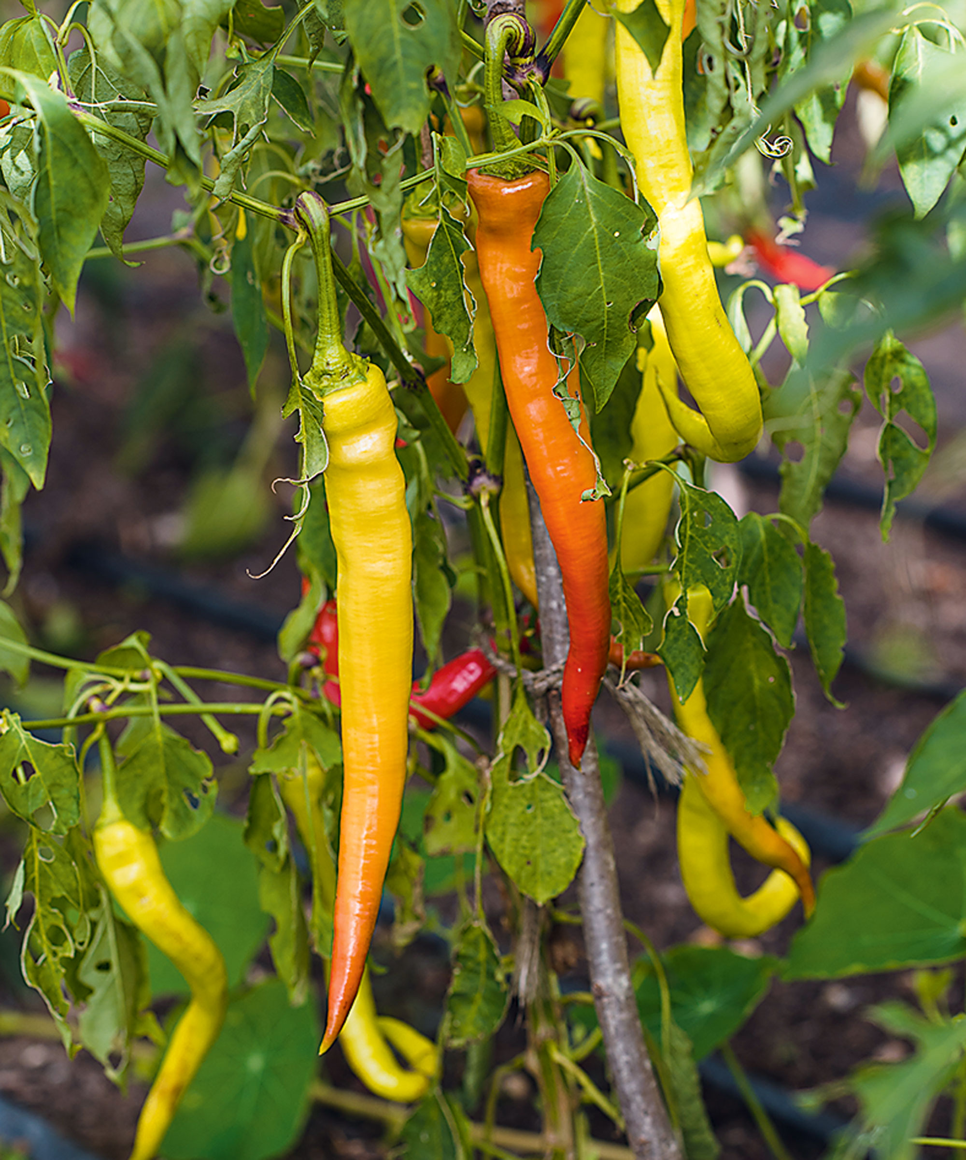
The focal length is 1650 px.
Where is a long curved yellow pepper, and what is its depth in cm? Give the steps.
Pixel: (360, 616)
Edge pixels: (319, 198), (331, 1045)
Span in the image = sqrt((331 - 319)^2 + (1045 - 198)^2) = 847 px
Real span ≈ 22.4 cm
Distance = focal length * real span / span in the image = 1650 * 22.4 / 847 = 43.6 cm
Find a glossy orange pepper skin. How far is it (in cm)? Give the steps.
Pixel: (546, 429)
Edge pixels: (500, 179), (579, 764)
Span in the image = sqrt((579 - 500)^2 + (764 - 179)^2) = 590 px
Real span ≈ 15.6 cm
Distance = focal length * real span / span in the image = 1650 * 15.6 / 590 = 43.6 cm
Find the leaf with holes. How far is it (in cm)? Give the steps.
Pixel: (597, 272)
Edge pixels: (581, 165), (602, 406)
Span in the image = sqrt((602 - 581)^2 + (406 - 165)^2) = 242 px
Real span ≈ 5.9 cm
Distance = focal length * real span / span in the image = 1650 * 5.9 / 242 = 40.2 cm
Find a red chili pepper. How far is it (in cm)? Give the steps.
Pixel: (430, 698)
Edge pixels: (310, 643), (475, 694)
Span in the image = sqrt((475 - 310)^2 + (694 - 643)^2) = 173 px
Real span ≈ 5.8 cm
Distance = focal length * real span / span in the image = 1650 * 5.8 / 173 = 55.3 cm
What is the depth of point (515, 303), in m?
0.43
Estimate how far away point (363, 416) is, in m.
0.42
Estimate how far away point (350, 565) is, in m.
0.43
